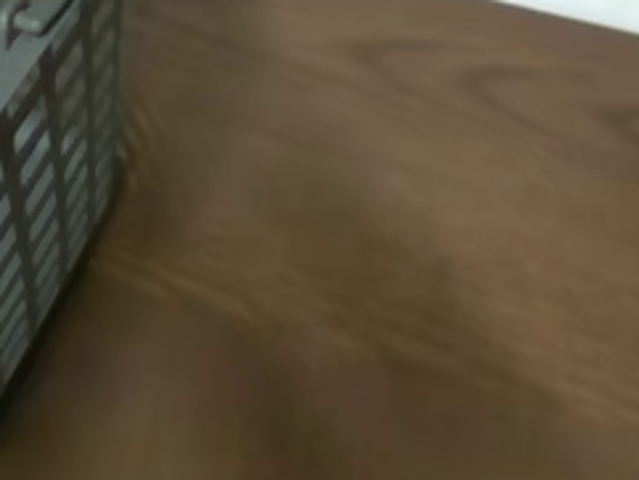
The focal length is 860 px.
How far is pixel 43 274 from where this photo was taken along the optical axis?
43.8 cm

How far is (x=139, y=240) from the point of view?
0.559 m

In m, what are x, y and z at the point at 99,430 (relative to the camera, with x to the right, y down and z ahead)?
(-0.125, 0.107, 0.488)

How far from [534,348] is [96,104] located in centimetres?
30.6

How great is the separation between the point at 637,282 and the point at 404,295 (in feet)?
0.509

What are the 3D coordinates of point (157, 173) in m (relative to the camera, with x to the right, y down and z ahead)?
(-0.113, -0.046, 0.589)

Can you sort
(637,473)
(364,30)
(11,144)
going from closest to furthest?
(11,144)
(637,473)
(364,30)

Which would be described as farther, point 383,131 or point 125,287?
point 383,131

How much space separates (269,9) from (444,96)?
160 millimetres

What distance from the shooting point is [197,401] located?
506 millimetres

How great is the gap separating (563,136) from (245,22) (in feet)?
0.851

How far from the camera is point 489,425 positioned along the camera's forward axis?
0.521 meters

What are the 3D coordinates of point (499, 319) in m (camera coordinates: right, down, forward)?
(0.111, 0.048, 0.561)

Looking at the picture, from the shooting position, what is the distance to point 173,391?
50.7cm

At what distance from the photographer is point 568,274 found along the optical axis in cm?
58.4

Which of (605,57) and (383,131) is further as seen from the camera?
(605,57)

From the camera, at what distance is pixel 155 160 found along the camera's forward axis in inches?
23.41

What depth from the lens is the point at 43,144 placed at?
0.358 m

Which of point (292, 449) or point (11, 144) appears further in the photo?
point (292, 449)

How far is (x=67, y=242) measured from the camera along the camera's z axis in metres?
0.462

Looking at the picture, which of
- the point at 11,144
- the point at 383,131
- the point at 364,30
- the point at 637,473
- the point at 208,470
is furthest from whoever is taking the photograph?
the point at 364,30

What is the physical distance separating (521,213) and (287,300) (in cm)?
17.7

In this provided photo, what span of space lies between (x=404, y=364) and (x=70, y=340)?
0.660ft
